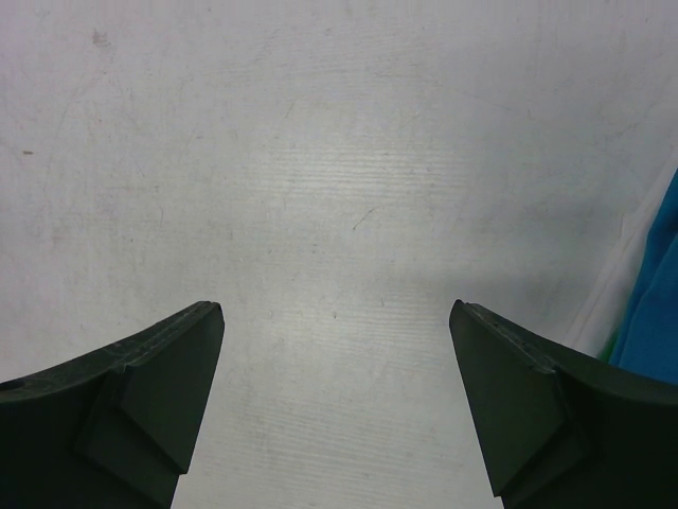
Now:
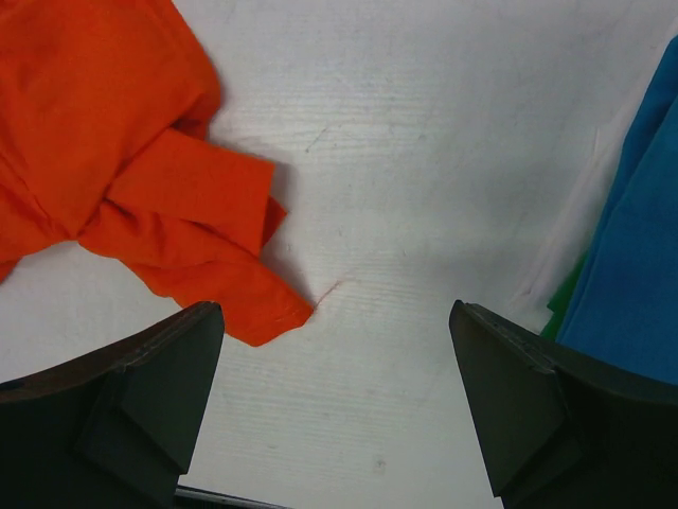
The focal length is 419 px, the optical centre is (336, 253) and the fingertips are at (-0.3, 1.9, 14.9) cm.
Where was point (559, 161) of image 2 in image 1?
[589, 245]
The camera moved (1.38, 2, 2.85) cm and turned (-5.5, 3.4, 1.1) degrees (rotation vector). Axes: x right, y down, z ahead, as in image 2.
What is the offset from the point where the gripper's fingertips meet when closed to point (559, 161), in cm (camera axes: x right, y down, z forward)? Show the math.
Same point in image 1: (589, 245)
Lens distortion: small
With the camera's turn undone = (589, 245) rotated by (5.5, -3.4, -1.1) degrees = (557, 201)
Parallax in y = 201 - 161 = 40 px
Pixels from centre = 201 - 253 = -52 px
Depth = (focal length * move down - pixels from centre * move ahead) / parallax = (419 * 2 - (-52) * 2.85) / 40 = (838 - (-148.2)) / 40 = 986.2 / 40 = 24.7 cm
Right of the camera ~ 13.4 cm
Down from the camera ~ -5.4 cm
From the fingertips = (right, down, depth) - fingertips = (13.4, -5.4, 24.7) - (-0.3, 1.9, 14.9) = (13.7, -7.3, 9.8) cm
Between the fingers? no
